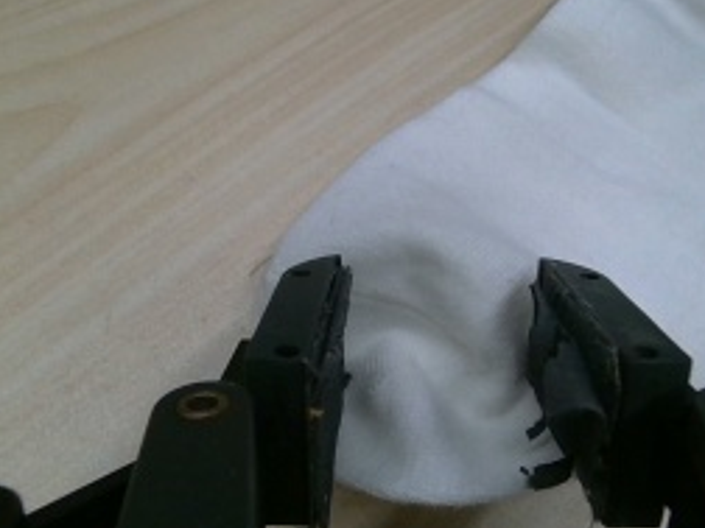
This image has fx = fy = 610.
Could you estimate how far the sock near (580,250) is from the camera?
Answer:
4.5 inches
The spot at (639,467) or the spot at (32,490), farther from camera?
Answer:
The spot at (32,490)
Is the spot at (295,250) less than 2 inches away from where the picture was taken? (yes/no)
Answer:
No
From the camera's viewpoint, is the spot at (513,286) closer in than the spot at (421,169)? (yes/no)
Answer:
Yes
Along the viewing direction, how far away is the spot at (532,501)?
Answer:
3.8 inches
Quick one: depth of the spot at (236,57)?
Answer:
6.0 inches
